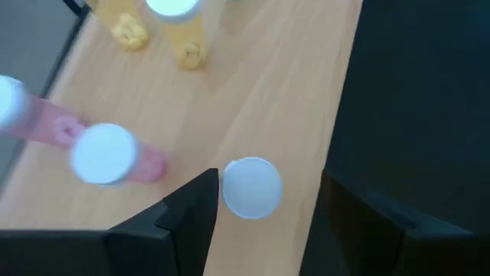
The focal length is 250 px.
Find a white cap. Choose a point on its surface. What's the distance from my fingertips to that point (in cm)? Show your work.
Where the fingertips would meet: pixel (270, 184), depth ≈ 11.0 cm
White cap: pixel (106, 149), depth ≈ 10.6 cm
Ahead = object depth − fingertip depth = 10.6 − 11.0 = -0.4 cm
Right of the fingertips ≈ -7.1 cm
Down from the fingertips ≈ -1.5 cm
Total distance = √(ahead² + right² + down²) = √((-0.4)² + (-7.1)² + (-1.5)²) = 7.3 cm
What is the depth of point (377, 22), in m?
0.204
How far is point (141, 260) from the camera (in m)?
0.046
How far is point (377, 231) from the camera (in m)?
0.067
